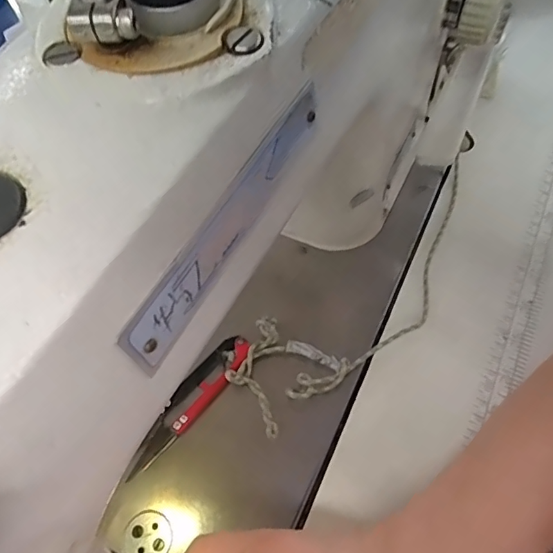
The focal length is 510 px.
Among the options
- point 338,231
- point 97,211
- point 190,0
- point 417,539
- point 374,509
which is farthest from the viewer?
point 338,231

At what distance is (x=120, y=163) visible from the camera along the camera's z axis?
0.13 metres

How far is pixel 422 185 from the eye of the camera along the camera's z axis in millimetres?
388

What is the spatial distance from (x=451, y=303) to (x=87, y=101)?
275mm

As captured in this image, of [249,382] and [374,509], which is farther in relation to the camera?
[249,382]

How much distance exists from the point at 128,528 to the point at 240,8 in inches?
10.55

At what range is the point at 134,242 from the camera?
12.2cm

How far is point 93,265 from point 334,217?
25.3 centimetres

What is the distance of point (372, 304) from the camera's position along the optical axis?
1.485 feet

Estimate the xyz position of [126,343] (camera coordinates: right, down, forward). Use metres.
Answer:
(-0.037, 0.017, 0.128)

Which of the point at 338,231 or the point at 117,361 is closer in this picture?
the point at 117,361

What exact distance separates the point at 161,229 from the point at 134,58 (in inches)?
1.98

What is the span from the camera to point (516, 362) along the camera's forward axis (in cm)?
31.9

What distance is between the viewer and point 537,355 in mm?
316

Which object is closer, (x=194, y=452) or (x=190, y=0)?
(x=190, y=0)

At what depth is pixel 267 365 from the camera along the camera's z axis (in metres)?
0.33

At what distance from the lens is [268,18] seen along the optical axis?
0.485ft

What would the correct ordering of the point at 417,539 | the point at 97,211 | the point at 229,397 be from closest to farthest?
the point at 97,211
the point at 417,539
the point at 229,397

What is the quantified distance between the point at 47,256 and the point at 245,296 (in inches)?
9.16

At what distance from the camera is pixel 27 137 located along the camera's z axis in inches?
5.02

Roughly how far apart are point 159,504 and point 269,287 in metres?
0.15

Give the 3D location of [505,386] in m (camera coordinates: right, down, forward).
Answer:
(0.140, 0.067, 0.313)

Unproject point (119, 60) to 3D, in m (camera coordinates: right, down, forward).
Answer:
(-0.043, -0.059, 0.140)
